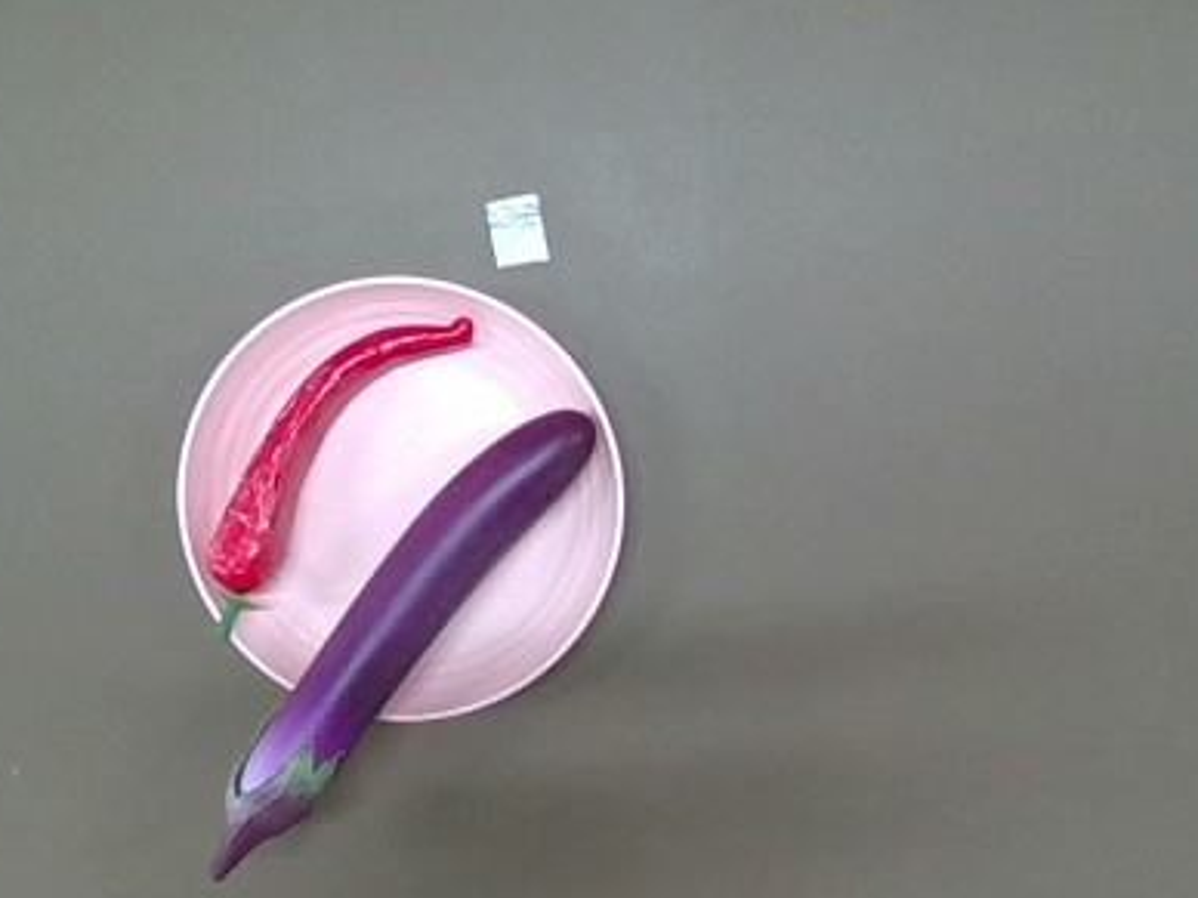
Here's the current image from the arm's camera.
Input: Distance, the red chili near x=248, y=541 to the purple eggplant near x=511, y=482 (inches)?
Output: 4.7 inches.
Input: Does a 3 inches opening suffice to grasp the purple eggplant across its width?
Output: Yes.
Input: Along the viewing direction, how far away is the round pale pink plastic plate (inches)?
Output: 21.3 inches.
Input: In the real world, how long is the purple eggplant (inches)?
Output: 9.1 inches.
